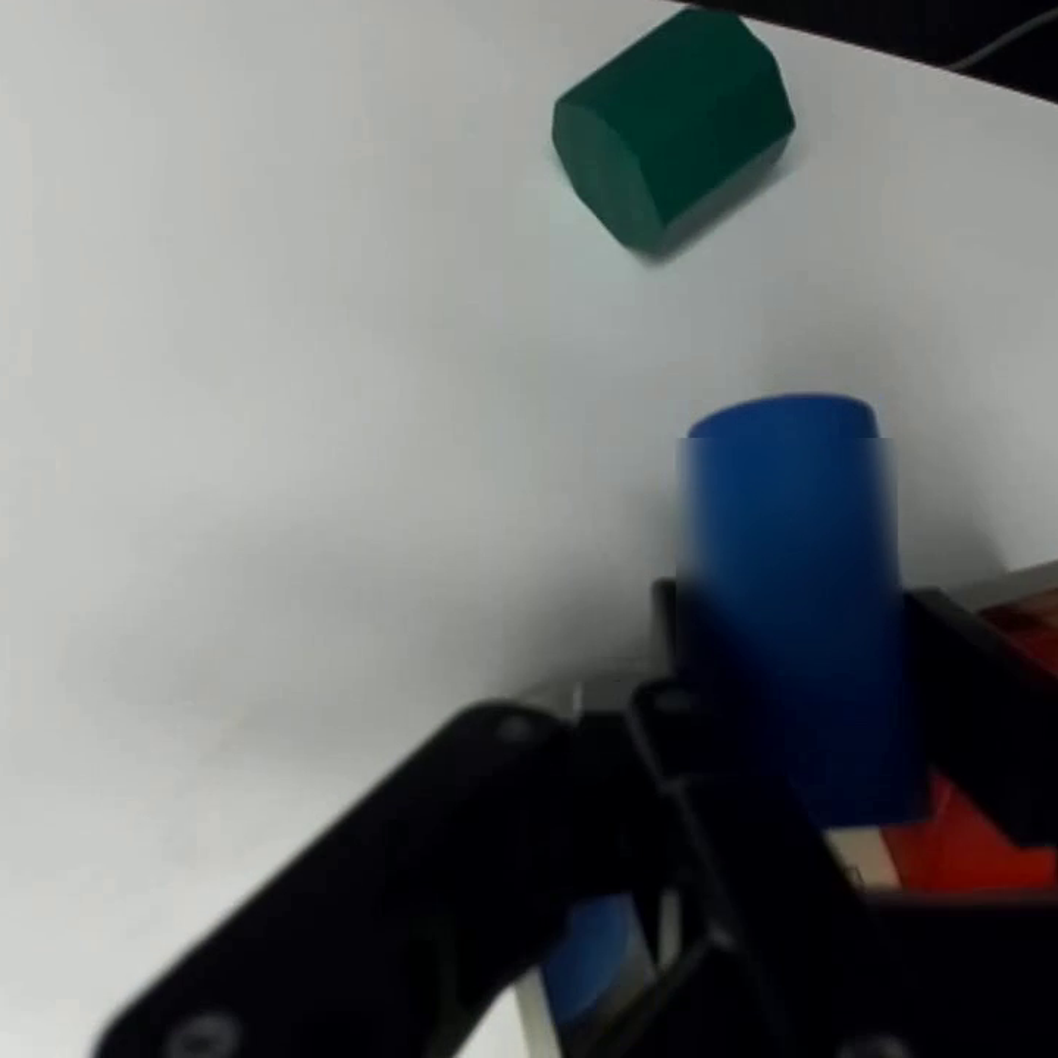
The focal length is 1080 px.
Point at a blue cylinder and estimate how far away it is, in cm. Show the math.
Position in the image: (789, 575)
Edges: (710, 625), (900, 601)
Size in pixels = sqrt((900 - 710)**2 + (625 - 601)**2) = 192 px
True size ~ 2.7 cm
Distance = focal length * true size / size in pixels = 1080 * 2.7 / 192 = 15.2 cm
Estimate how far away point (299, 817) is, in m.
0.230
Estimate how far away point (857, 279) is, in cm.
26.7
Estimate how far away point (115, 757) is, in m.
0.229
